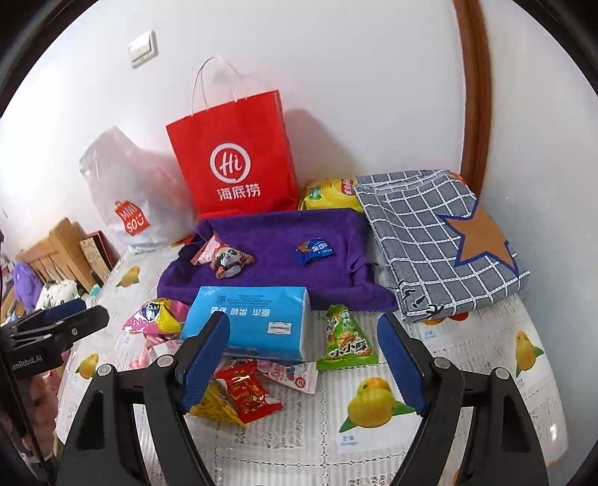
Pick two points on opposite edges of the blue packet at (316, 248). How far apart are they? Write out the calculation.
Physical span ≈ 5.7 cm
Opposite edges: (297, 256), (327, 244)
Span in the image = √((327 − 297)² + (256 − 244)²) = 32 px
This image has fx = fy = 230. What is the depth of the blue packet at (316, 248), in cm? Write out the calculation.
Distance from the camera = focal length × physical span / span in the image = 230 × 5.7 / 32 = 41.0 cm
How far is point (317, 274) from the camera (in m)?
0.367
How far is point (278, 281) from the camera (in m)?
0.366
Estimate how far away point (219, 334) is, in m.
0.096
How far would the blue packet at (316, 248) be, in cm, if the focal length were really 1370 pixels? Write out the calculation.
Distance from the camera = focal length × physical span / span in the image = 1370 × 5.7 / 32 = 244.0 cm
